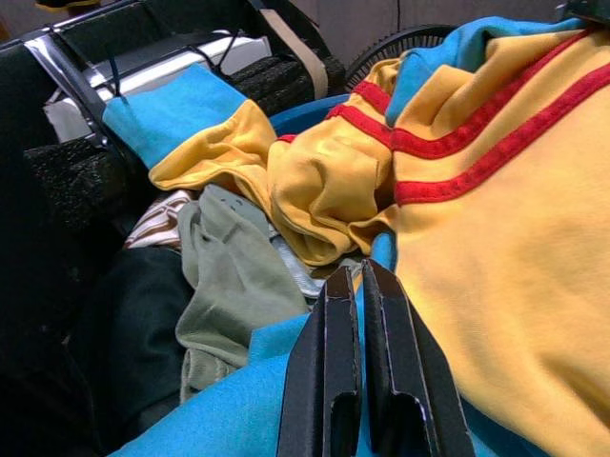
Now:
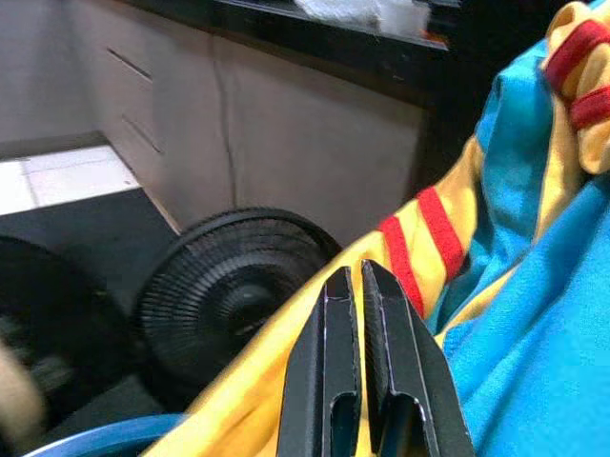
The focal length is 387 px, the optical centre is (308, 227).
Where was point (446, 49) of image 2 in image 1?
out of view
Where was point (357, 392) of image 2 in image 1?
on the gripper
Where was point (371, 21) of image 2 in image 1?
out of view
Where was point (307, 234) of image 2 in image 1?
hidden
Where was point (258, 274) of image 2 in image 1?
hidden
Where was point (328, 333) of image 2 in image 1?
on the gripper
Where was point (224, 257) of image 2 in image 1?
hidden
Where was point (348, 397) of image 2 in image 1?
on the gripper
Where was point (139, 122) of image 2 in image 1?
out of view
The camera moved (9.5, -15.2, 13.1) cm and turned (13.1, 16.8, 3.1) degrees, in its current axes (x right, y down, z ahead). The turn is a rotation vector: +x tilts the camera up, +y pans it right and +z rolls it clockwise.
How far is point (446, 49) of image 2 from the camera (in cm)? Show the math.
In image 1: out of view, so can't triangulate
Estimated depth: about 30.0 cm
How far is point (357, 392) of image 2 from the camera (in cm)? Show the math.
In image 1: it moves with the camera, so can't triangulate
Estimated depth: about 7.0 cm
